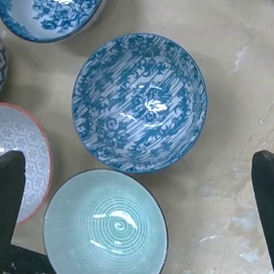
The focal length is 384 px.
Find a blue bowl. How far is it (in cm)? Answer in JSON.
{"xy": [140, 102], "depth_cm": 37.0}
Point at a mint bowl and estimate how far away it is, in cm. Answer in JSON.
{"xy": [105, 234], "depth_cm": 36.6}
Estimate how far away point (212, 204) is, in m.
0.356
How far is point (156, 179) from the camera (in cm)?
37.2
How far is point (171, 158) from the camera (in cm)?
31.5
